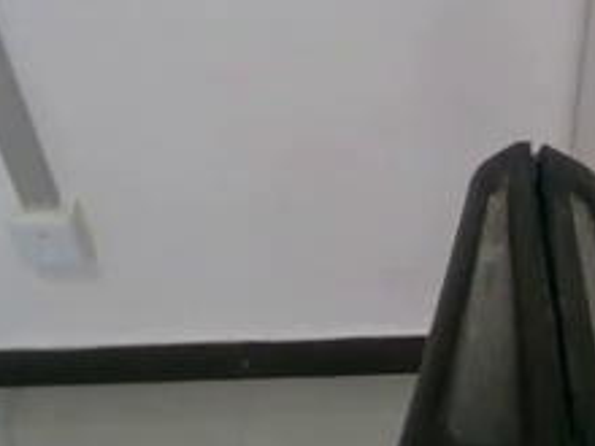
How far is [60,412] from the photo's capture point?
48.99 inches

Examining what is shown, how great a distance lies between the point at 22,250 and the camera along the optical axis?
109.0 cm

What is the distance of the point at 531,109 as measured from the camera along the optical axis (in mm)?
945

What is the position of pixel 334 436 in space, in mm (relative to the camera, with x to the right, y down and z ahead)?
(51, 283, 1177)

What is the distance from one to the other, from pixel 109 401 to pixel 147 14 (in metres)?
0.569

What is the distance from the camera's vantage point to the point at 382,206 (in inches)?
41.34

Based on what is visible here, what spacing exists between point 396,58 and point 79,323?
1.842ft

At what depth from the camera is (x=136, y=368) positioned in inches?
48.78

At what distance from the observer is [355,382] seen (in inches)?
48.38

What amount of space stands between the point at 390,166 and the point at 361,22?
0.602 feet

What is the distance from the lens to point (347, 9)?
0.888 meters

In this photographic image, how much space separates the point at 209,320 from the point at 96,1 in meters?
0.454

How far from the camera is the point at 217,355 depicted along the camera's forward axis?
48.02 inches

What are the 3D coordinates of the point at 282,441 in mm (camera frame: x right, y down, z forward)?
(-16, 288, 1180)

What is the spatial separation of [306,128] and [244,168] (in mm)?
91

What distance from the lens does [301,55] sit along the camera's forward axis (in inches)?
36.45

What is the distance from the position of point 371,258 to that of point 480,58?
1.009ft

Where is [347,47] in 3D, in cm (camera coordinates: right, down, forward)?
(5.3, -18.3, 91.5)
